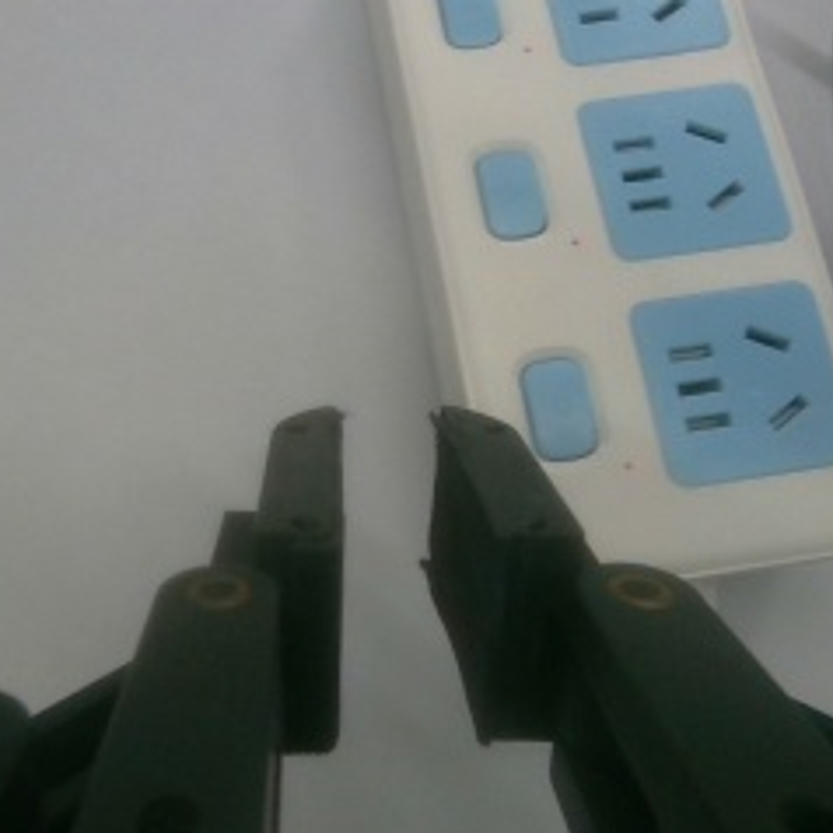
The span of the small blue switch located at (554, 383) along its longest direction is 1.8 cm.
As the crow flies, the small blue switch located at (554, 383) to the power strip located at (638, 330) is 1.9 cm.
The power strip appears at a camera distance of 13.5 cm.
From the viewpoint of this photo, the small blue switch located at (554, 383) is 13.2 cm away.
